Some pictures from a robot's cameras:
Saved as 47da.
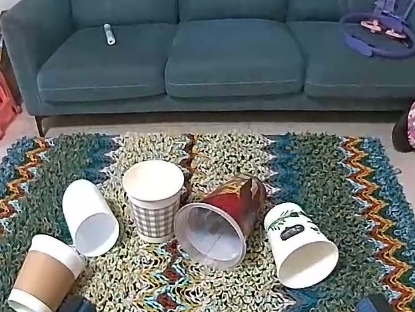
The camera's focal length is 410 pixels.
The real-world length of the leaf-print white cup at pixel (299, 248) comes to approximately 10.0cm.
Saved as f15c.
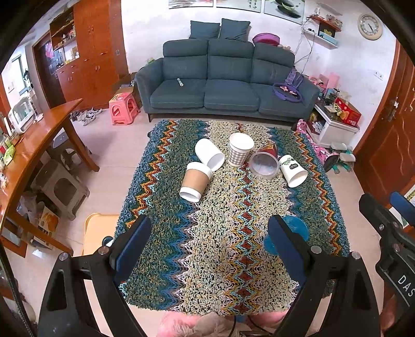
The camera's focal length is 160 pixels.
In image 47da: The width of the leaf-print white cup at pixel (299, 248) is 6.2cm.
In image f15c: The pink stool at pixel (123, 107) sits 157.8cm from the camera.
